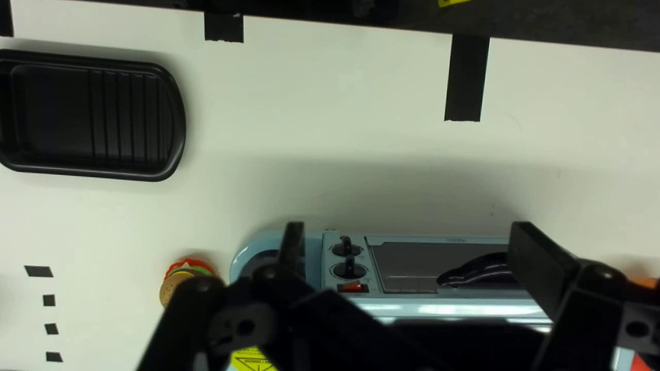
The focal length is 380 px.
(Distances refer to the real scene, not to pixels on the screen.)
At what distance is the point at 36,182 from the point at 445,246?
0.567 meters

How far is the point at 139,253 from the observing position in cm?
55.9

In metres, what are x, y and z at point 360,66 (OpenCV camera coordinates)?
(0.038, -0.159, 0.498)

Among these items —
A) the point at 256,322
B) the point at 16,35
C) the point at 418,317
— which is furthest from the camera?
the point at 16,35

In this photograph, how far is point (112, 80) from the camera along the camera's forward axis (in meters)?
0.487

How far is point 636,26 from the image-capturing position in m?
1.221

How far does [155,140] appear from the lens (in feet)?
1.669

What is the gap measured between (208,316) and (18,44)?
1.882 ft

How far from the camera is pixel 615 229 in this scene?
1.860 feet

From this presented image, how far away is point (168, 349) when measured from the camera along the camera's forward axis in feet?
0.280

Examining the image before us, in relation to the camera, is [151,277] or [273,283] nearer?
[273,283]

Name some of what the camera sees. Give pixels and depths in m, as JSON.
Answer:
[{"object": "black tray", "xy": [51, 113], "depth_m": 0.499}]

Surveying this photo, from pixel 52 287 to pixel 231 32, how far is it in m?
0.464

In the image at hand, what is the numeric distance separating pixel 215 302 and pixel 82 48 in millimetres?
522

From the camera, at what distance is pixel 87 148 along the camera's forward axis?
510 mm

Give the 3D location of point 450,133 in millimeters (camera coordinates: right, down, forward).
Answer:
(164, -74, 523)

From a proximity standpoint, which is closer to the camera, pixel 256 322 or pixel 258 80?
pixel 256 322

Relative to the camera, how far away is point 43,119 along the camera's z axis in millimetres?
500
